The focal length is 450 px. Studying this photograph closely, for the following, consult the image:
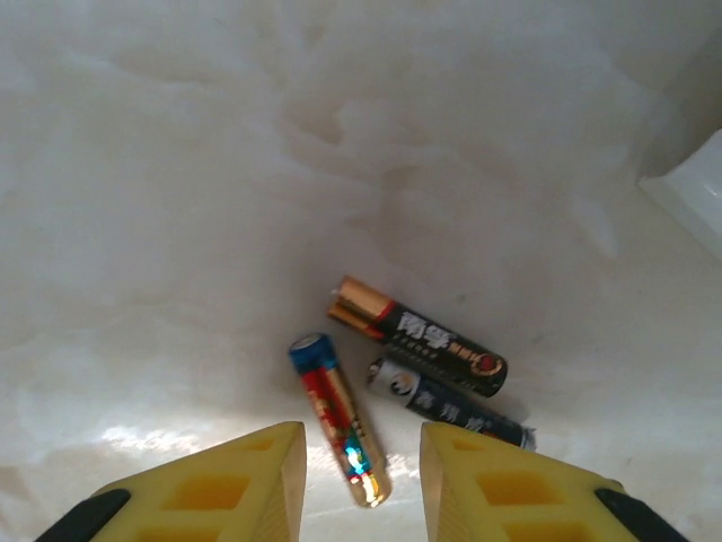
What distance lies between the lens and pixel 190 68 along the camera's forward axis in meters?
0.09

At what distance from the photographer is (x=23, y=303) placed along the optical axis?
102mm

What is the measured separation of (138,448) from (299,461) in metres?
0.05

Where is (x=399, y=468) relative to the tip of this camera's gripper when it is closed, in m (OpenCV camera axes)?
(0.009, 0.014, 0.019)

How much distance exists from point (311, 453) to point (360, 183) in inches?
2.65

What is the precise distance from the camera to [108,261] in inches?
3.97

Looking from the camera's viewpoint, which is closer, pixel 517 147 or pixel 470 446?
pixel 470 446

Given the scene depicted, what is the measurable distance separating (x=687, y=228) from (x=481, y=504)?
0.09 metres

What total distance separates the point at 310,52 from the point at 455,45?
3.1 cm

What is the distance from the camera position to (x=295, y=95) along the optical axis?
9.6 cm

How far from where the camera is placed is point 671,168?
0.10m

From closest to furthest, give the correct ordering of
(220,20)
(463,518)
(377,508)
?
(463,518)
(220,20)
(377,508)

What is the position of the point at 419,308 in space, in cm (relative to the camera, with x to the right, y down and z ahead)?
(1.4, 0.8, 10.6)

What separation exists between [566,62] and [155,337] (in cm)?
11.3

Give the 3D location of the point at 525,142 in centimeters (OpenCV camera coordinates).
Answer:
(3.7, -3.0, 10.0)

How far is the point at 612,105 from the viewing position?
0.10 m

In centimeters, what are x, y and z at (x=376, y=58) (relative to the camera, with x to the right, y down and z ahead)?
(0.3, -4.7, 9.6)

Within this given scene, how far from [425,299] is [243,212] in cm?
4.7

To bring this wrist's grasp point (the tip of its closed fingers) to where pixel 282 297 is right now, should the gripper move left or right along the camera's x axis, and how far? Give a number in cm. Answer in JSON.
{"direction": "left", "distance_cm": 1.9}

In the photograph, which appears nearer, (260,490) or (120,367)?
(260,490)

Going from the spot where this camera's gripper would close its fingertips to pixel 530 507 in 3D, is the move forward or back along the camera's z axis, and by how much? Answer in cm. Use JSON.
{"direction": "back", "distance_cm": 3.4}

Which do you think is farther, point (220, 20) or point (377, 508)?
point (377, 508)

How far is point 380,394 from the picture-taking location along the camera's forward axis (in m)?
0.10

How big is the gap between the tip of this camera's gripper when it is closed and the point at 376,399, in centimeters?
1.7

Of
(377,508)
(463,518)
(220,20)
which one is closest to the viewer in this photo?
(463,518)

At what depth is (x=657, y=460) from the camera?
0.12 m

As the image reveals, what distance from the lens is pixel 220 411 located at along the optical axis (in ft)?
0.35
